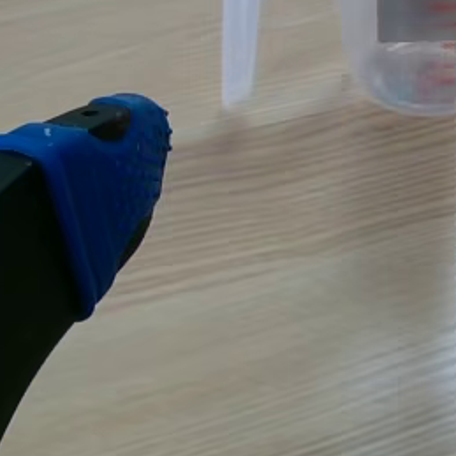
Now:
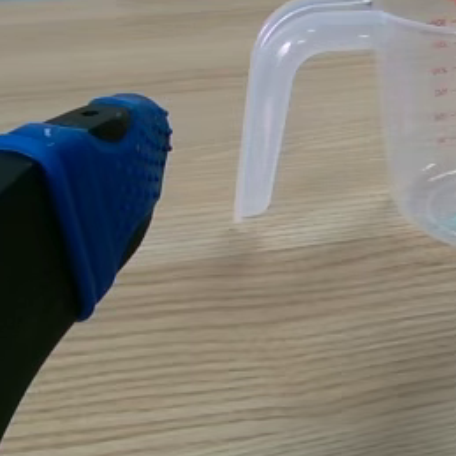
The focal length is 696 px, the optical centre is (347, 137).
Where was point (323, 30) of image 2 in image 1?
out of view
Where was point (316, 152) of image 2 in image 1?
[283, 30]
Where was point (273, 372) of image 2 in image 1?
[271, 225]
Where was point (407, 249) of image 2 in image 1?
[365, 117]
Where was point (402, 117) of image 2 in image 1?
[354, 17]
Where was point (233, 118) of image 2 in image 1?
[206, 0]
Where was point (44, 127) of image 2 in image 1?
on the gripper
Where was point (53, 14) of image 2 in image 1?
out of view
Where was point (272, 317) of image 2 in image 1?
[265, 183]
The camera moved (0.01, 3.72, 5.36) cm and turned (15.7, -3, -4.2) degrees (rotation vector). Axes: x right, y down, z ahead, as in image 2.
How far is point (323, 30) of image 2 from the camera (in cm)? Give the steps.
Same point in image 1: out of view, so can't triangulate
Depth by eye ~ 23.1 cm
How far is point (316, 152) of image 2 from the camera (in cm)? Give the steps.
Same point in image 1: (283, 30)
Lens distortion: small
Corrected for the turn = (283, 30) rotated by (-15.7, 3, 4.2) degrees = (321, 219)
Parallax in y = 219 - 152 = 67 px
Pixels from centre = 219 - 137 = 82 px
Depth = (focal length * move down - pixels from centre * move ahead) / parallax = (696 * 3.72 - 82 * 5.36) / 67 = (2589.12 - 439.52) / 67 = 2149.6 / 67 = 32.1 cm
